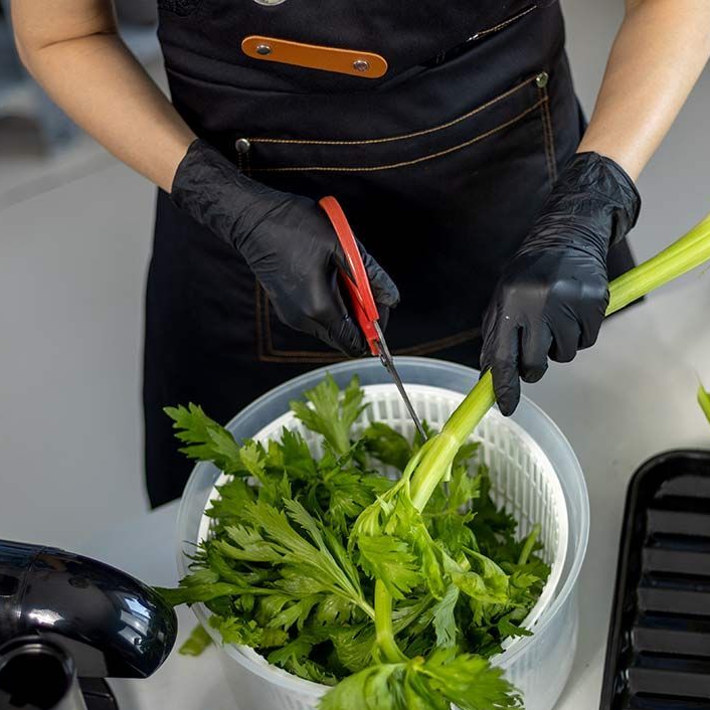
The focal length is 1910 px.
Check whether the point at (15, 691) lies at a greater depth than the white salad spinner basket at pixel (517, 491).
no
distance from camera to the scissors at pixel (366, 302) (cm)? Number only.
118
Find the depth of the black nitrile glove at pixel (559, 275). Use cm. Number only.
115
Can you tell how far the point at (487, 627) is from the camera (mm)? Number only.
1063
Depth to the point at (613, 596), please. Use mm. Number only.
1162
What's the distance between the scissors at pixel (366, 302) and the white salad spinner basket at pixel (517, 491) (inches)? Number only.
6
